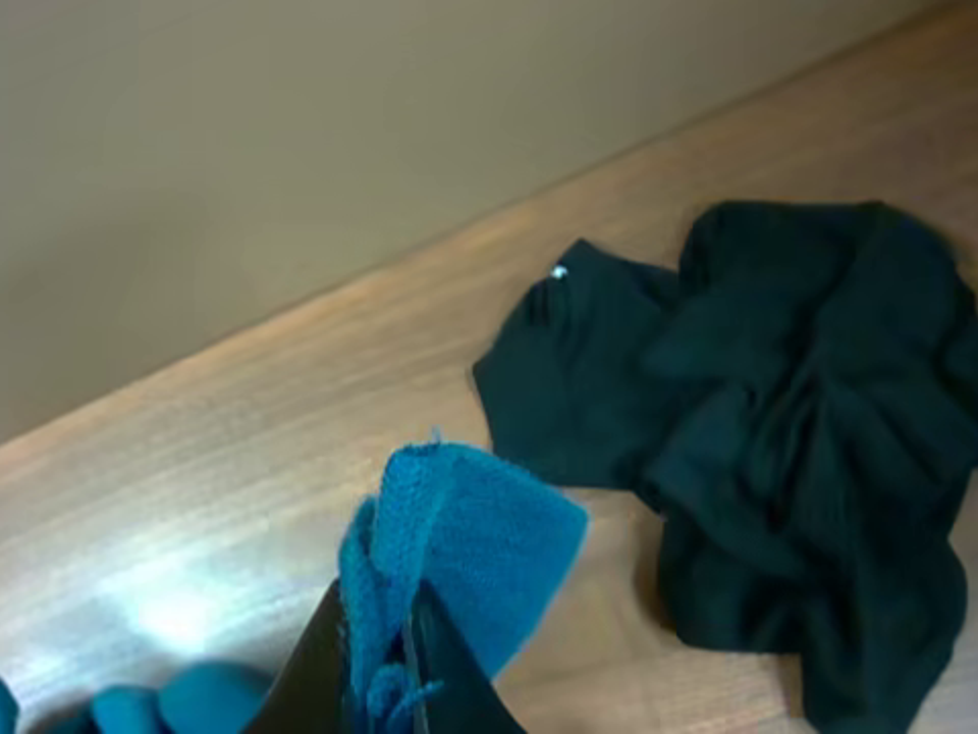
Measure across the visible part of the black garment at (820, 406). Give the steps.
Real size ≈ 24.4 cm
Edge pixels: (660, 567), (954, 273)
Size in pixels = sqrt((954 - 660)^2 + (567 - 273)^2) = 416 px
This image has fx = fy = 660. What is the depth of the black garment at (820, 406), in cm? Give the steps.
Depth = focal length * real size / size in pixels = 660 * 24.4 / 416 = 38.7 cm
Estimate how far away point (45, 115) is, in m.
0.35
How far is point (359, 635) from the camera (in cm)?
7.4
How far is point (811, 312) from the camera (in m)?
0.38
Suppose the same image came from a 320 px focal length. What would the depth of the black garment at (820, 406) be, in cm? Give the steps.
Depth = focal length * real size / size in pixels = 320 * 24.4 / 416 = 18.8 cm
